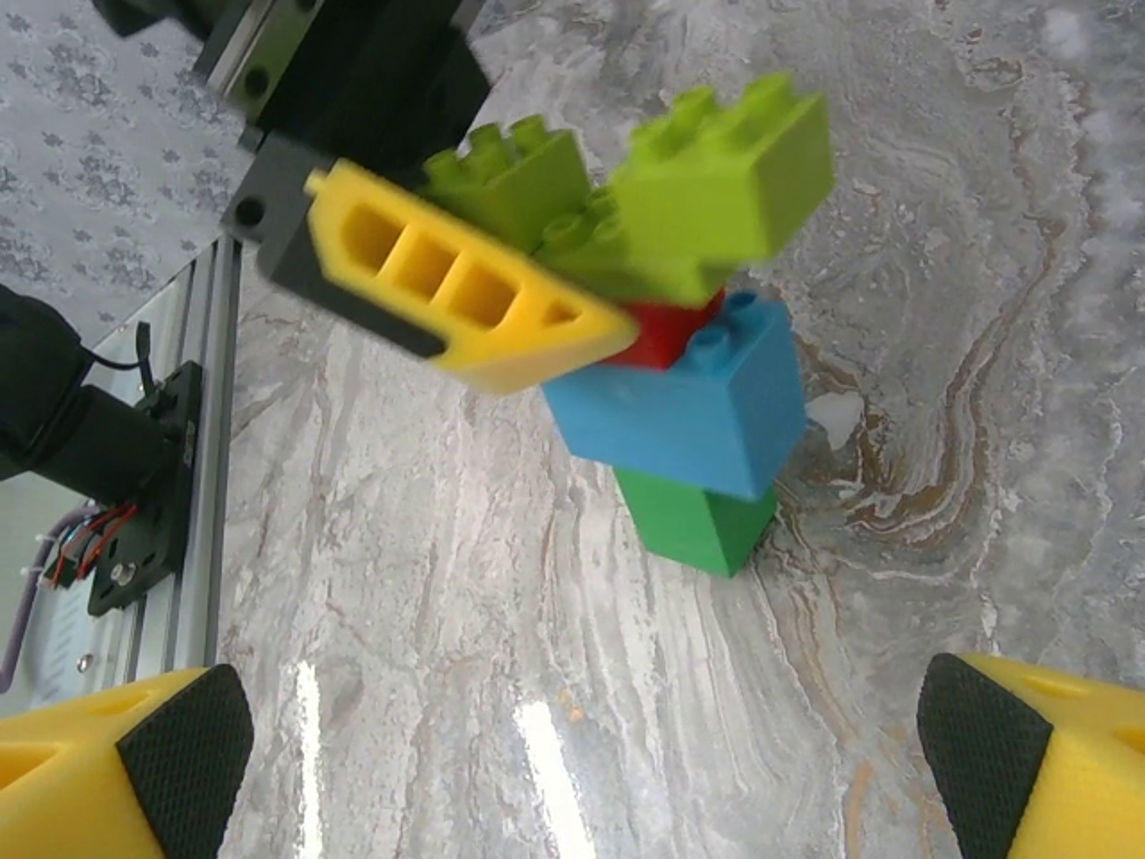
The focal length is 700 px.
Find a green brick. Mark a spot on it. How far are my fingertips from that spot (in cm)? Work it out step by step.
Where the fingertips would meet: at (582, 694), depth ≈ 9.3 cm
Green brick: at (702, 510), depth ≈ 18.7 cm
Ahead = object depth - fingertip depth = 18.7 - 9.3 = 9.4 cm
Right of the fingertips ≈ 3.3 cm
Down from the fingertips ≈ -1.4 cm
Distance = sqrt(ahead^2 + right^2 + down^2) = sqrt(9.4^2 + 3.3^2 + (-1.4)^2) = 10.1 cm
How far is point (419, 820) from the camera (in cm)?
23.0
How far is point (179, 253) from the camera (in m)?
0.684
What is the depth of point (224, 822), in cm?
9.0
